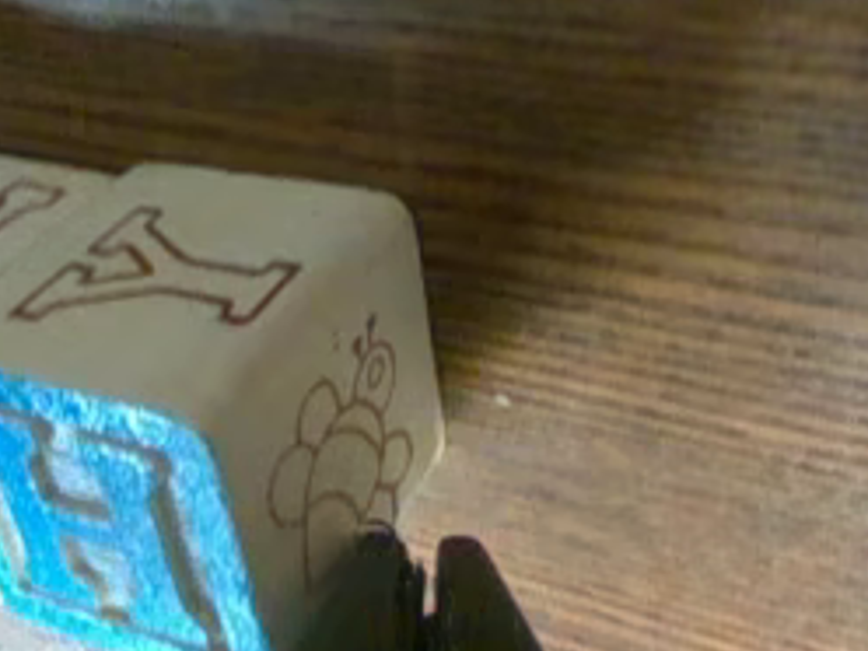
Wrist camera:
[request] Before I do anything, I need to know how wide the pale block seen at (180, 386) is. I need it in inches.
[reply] About 1.4 inches
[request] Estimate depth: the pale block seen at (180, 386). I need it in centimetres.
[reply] About 7.8 centimetres
